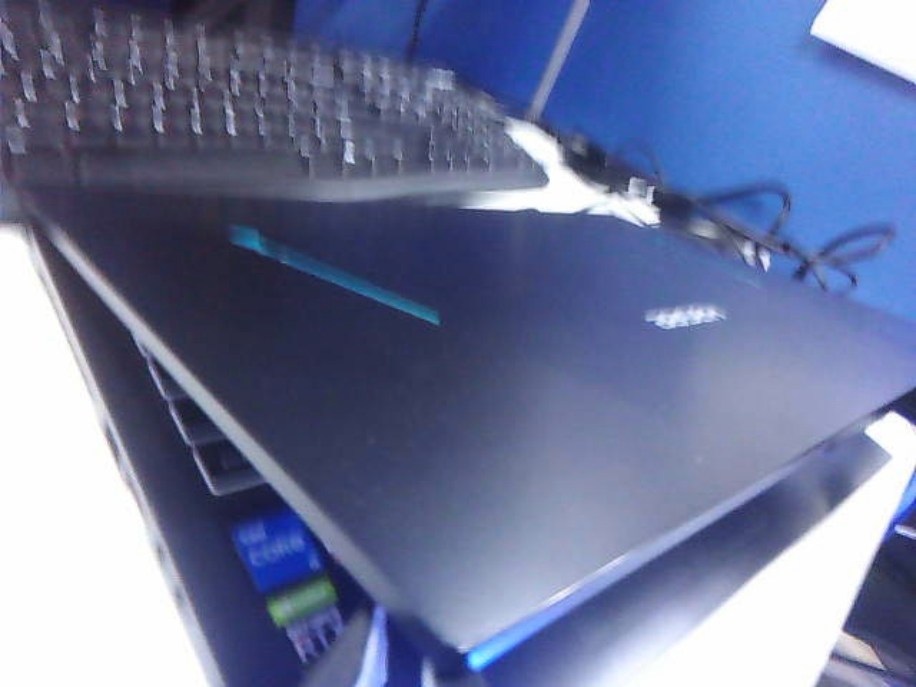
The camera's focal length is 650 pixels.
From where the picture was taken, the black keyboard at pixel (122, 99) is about 309 millimetres away.
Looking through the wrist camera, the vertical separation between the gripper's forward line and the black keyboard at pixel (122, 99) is 31 millimetres up.
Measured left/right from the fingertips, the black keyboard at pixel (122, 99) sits 158 millimetres left.
